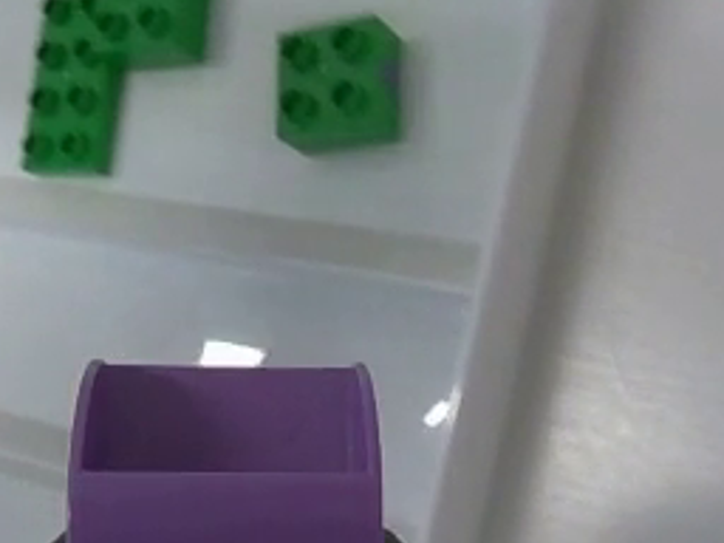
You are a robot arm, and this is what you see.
Width-wise, the green brick at (340,66) comes in at 3.5 cm.
